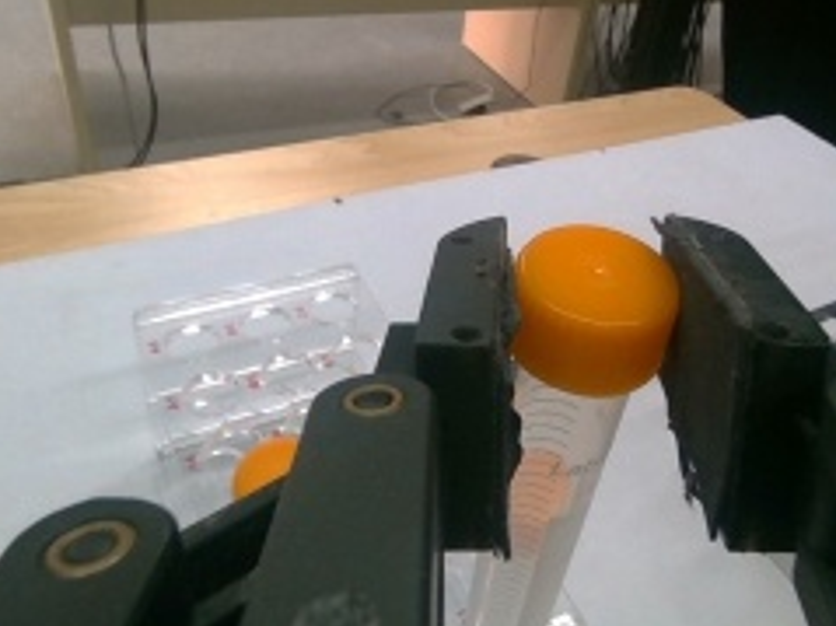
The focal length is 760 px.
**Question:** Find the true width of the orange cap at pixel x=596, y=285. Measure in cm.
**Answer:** Something like 1.9 centimeters.

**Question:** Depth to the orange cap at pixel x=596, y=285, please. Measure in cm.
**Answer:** The depth is 9.7 centimeters.

